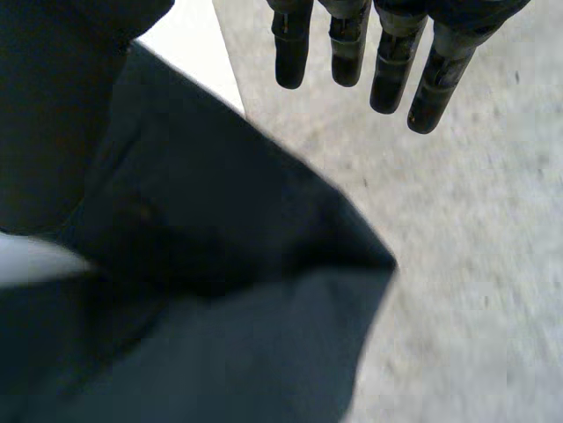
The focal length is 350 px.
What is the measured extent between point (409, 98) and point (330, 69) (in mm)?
157

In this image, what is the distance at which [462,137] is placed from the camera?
1.702 ft

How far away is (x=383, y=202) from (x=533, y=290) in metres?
0.227

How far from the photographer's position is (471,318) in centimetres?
47.3

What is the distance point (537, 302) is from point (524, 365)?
0.081 m

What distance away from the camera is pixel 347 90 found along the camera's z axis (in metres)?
0.613

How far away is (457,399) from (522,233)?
0.241 meters

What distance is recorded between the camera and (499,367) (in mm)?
450

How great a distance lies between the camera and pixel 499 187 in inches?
19.16

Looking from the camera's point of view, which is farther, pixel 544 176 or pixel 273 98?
pixel 273 98

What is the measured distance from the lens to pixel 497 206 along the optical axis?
1.585 feet

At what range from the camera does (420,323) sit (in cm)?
49.8

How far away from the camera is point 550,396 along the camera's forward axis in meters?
0.424

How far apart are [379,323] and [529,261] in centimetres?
21.9

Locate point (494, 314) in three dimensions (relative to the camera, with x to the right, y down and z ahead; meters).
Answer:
(0.291, 0.142, 0.462)

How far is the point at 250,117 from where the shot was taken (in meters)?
0.690

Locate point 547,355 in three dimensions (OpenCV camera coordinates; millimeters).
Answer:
(338, 184, 432)

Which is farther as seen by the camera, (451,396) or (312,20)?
(312,20)

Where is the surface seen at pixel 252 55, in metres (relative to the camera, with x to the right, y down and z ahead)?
(-0.053, -0.315, 0.715)

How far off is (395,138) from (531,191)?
203 millimetres

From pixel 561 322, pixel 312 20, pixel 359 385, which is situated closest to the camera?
pixel 561 322

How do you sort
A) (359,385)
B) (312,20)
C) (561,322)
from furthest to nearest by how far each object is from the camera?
(312,20)
(359,385)
(561,322)
